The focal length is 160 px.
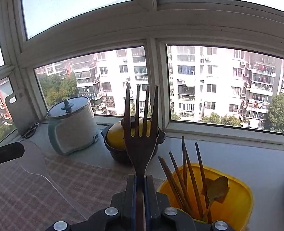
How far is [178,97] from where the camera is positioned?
0.564 m

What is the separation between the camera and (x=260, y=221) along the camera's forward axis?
23.9cm

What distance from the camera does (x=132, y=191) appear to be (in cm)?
9.1

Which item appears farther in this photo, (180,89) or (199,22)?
(180,89)

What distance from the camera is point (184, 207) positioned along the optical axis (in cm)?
22.5

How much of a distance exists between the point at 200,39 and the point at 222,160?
0.359 metres

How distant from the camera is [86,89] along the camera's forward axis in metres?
0.684

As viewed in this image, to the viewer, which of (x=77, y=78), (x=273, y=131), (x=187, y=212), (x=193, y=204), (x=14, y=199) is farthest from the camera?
(x=77, y=78)

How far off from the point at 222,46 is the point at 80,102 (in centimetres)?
50.7

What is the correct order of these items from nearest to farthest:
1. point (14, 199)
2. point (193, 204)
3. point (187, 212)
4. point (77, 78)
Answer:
1. point (187, 212)
2. point (193, 204)
3. point (14, 199)
4. point (77, 78)

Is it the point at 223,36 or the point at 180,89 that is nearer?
the point at 223,36

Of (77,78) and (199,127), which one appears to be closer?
(199,127)

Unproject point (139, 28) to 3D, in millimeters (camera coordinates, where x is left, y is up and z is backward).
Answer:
(4, 252, -427)

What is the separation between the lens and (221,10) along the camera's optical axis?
1.160ft

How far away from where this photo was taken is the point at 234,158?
439 millimetres

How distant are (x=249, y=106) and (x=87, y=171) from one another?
579 mm

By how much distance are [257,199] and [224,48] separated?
1.410 feet

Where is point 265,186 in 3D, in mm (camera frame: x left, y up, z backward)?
(-343, -180, -321)

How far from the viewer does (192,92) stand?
53.7 cm

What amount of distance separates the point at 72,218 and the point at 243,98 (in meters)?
0.626

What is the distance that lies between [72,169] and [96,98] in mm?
331

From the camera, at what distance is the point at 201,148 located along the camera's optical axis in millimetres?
502

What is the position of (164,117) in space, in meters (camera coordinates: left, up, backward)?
(-0.078, -0.006, -0.576)
